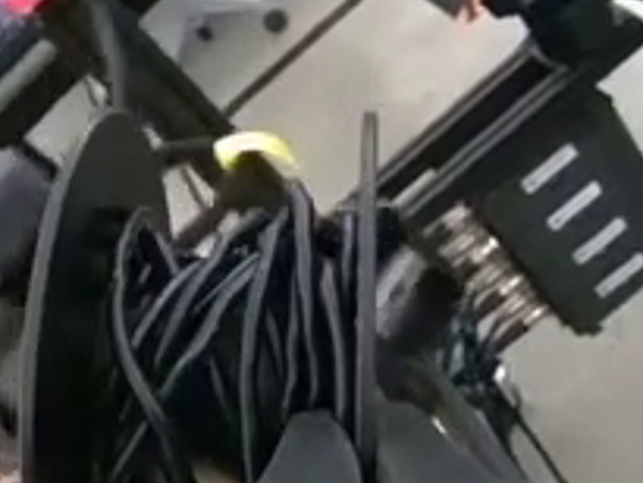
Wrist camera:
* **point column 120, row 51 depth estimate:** 59.4 cm
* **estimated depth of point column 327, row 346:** 12.1 cm
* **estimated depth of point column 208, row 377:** 12.4 cm
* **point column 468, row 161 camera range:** 74.5 cm
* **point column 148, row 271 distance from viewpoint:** 13.7 cm
